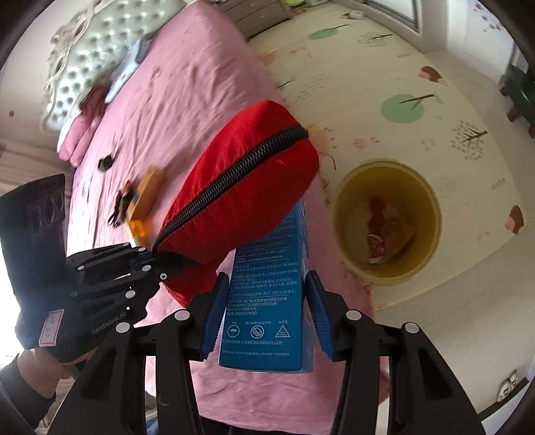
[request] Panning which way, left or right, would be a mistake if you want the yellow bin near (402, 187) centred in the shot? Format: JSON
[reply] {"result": "left"}
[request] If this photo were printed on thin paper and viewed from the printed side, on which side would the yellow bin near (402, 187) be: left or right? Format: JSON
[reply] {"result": "right"}
